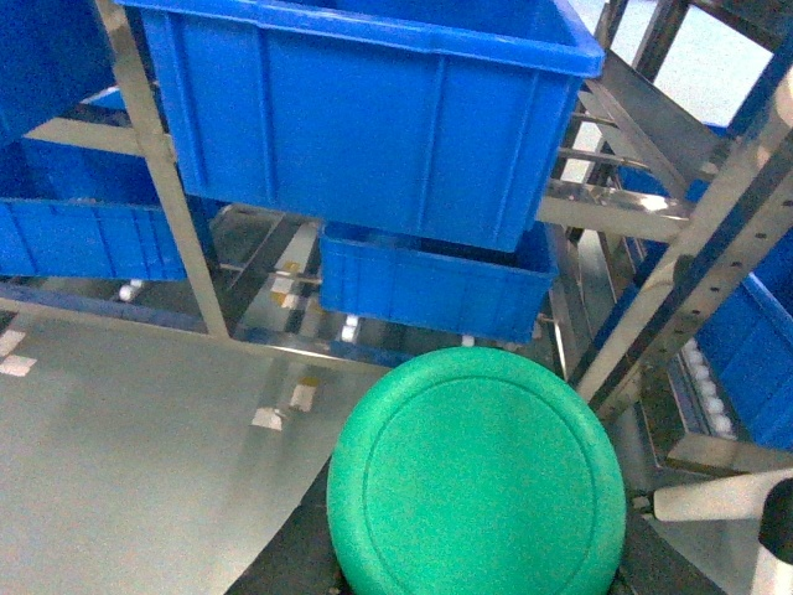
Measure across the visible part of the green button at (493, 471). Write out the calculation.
Real span ~ 4.1 cm
Edge pixels: (328, 471), (621, 471)
Span in the image = 621 - 328 = 293 px
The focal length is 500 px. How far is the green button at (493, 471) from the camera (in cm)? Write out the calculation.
Depth = focal length * real span / span in the image = 500 * 4.1 / 293 = 7.0 cm
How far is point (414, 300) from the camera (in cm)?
91.3
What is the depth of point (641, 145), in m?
0.77
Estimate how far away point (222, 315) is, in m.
0.84
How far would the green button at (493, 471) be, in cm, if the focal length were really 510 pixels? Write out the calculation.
Depth = focal length * real span / span in the image = 510 * 4.1 / 293 = 7.1 cm
